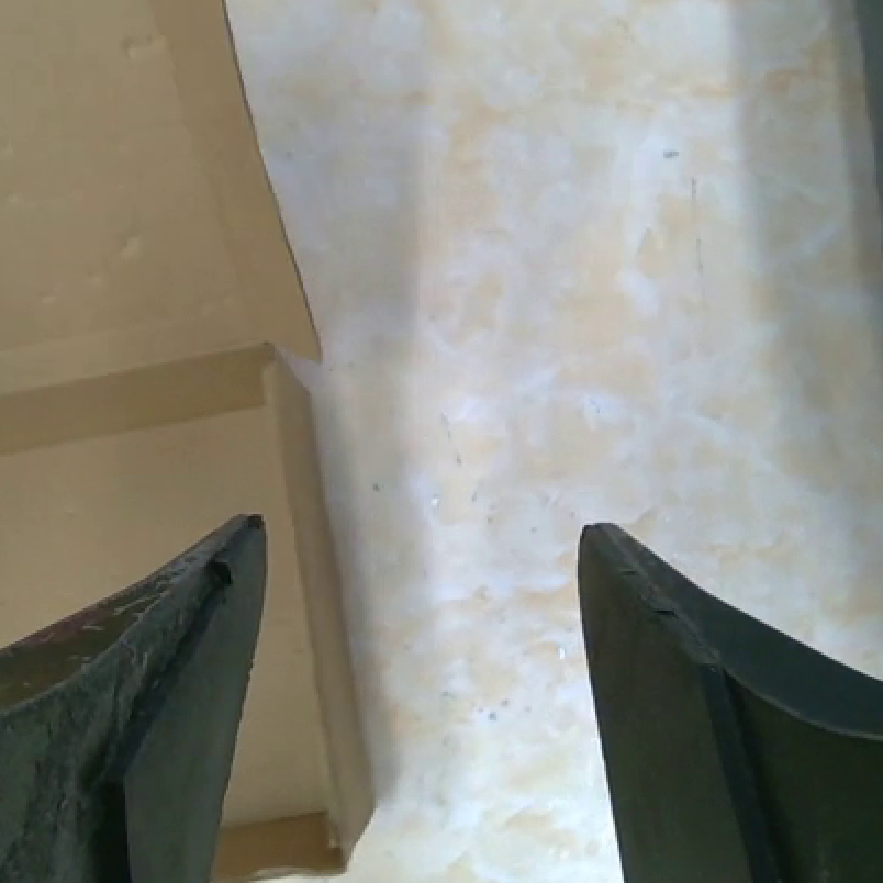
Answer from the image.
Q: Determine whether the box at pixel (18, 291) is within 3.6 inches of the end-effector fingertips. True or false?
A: False.
